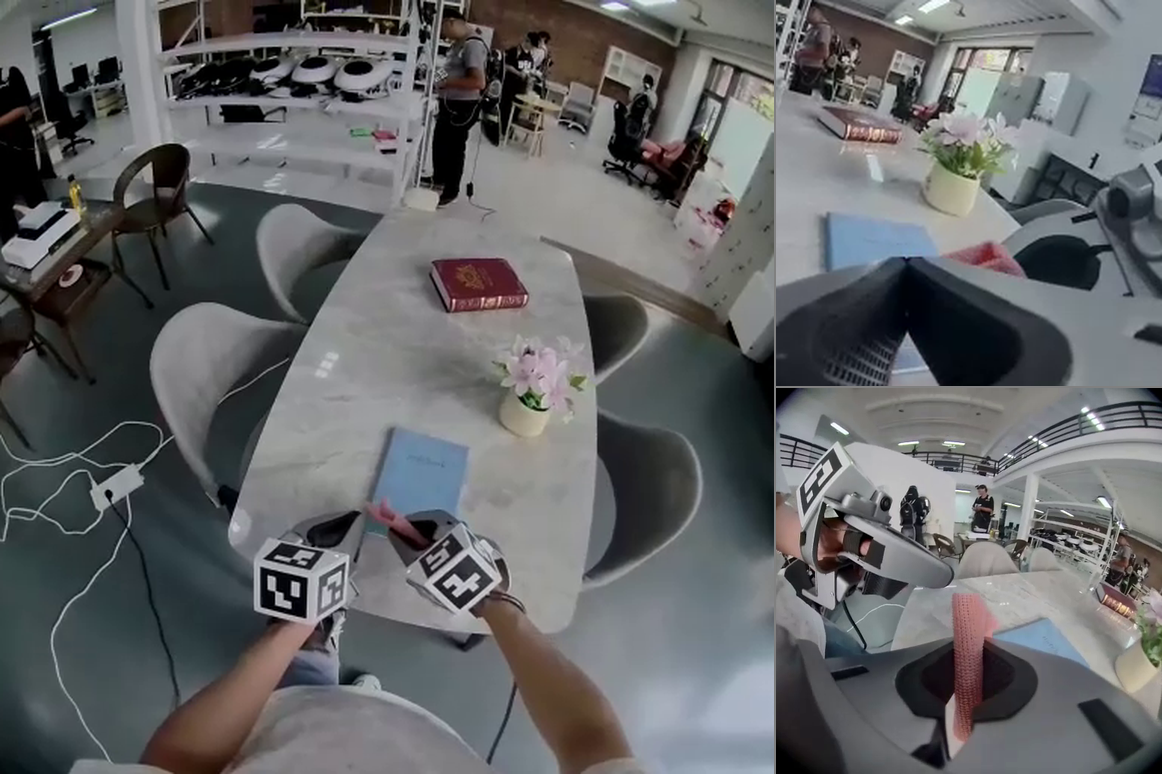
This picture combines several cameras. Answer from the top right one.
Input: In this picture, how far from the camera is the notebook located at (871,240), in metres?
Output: 0.318 metres
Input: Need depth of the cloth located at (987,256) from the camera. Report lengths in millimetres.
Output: 138 millimetres
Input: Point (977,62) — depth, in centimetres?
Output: 473.6 centimetres
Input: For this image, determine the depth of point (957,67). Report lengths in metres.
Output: 4.840 metres
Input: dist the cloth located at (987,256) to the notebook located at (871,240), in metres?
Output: 0.225 metres
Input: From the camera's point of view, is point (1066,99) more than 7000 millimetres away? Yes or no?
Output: no
